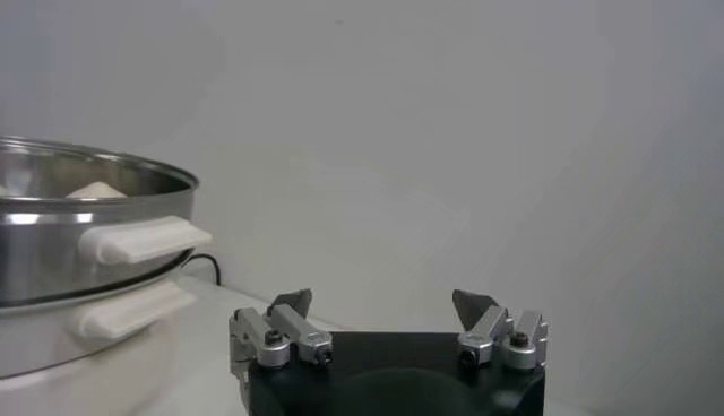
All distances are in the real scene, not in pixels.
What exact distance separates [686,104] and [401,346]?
0.51m

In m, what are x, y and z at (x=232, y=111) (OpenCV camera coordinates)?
(-0.226, -0.171, 0.631)

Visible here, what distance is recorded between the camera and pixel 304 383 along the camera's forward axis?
13.4 centimetres

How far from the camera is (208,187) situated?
66.1 cm

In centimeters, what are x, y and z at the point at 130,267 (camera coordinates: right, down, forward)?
(-18.9, 4.4, 29.9)

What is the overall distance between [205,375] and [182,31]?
0.56 metres

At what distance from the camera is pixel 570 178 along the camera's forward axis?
1.624 ft

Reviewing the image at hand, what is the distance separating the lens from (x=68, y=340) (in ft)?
0.89

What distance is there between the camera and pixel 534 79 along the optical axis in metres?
0.49

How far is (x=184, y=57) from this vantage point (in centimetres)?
64.5

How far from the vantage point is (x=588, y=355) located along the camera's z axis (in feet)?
1.70

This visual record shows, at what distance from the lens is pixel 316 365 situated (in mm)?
146

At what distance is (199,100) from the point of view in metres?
0.65

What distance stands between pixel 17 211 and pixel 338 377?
23.6 centimetres

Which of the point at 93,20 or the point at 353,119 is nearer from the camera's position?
the point at 353,119

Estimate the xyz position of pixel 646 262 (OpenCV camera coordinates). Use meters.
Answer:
(0.363, 0.065, 0.481)

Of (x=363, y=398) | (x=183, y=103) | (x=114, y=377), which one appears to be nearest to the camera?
(x=363, y=398)

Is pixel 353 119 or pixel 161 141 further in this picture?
pixel 161 141

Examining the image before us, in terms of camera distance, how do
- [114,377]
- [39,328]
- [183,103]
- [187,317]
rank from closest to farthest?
[39,328] < [114,377] < [187,317] < [183,103]

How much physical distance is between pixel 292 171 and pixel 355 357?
1.611 feet

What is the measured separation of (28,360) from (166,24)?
0.59 m

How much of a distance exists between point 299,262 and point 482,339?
0.50m

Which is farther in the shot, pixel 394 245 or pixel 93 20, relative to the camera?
pixel 93 20
